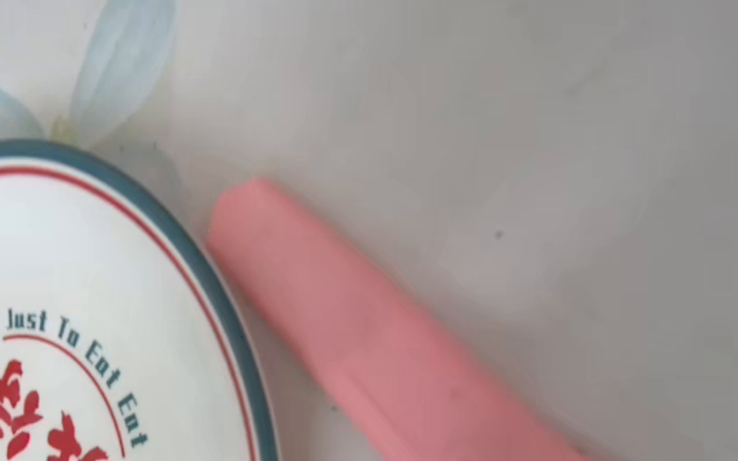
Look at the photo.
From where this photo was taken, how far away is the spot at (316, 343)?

14.4 centimetres.

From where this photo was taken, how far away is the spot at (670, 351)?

14.0 centimetres.

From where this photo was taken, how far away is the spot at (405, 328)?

14.1 centimetres.

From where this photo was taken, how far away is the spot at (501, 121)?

15.7 centimetres.

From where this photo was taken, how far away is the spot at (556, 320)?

14.5 centimetres.

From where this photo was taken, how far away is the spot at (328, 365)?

14.2 centimetres.

